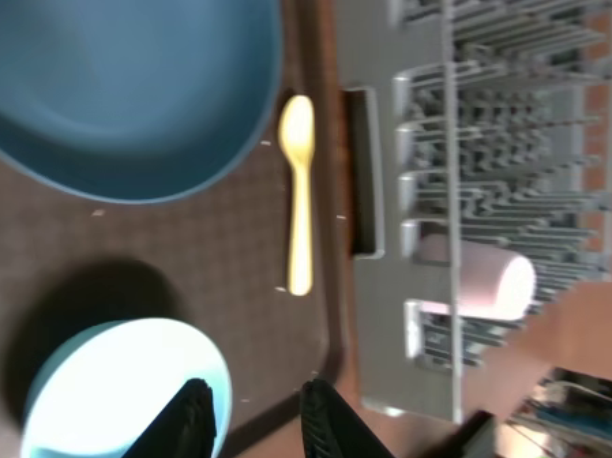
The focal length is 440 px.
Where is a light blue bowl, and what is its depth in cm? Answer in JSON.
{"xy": [117, 371], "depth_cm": 27.4}
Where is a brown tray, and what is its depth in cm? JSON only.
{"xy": [33, 263], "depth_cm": 24.4}
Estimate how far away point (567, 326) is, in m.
0.86
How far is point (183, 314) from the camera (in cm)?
30.8
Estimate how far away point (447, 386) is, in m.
0.37
